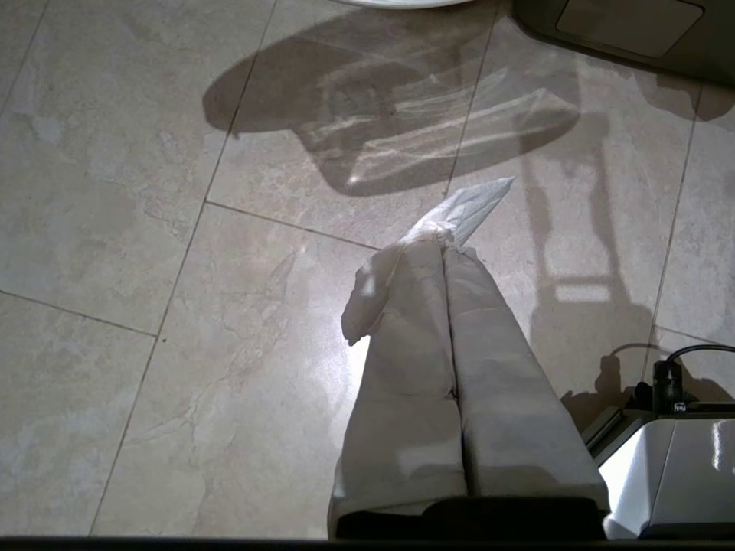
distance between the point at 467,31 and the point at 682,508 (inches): 27.6
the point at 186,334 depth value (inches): 28.3
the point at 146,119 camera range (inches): 30.3
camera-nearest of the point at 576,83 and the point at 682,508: point at 682,508
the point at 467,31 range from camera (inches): 30.5
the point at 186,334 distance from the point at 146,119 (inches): 13.2
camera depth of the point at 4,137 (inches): 30.4
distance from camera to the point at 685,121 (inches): 29.1
